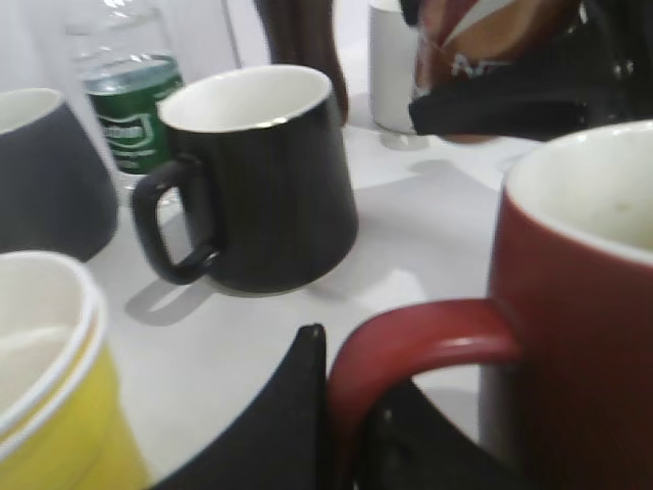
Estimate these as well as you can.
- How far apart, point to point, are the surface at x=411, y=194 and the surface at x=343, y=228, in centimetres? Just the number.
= 6.8
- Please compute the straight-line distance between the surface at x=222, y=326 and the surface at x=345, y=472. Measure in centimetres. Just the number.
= 15.2
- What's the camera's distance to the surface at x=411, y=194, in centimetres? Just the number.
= 29.7
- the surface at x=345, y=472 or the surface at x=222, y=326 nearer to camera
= surface at x=345, y=472
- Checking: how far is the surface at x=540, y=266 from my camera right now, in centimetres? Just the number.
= 7.2
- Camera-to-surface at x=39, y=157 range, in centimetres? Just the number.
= 25.1
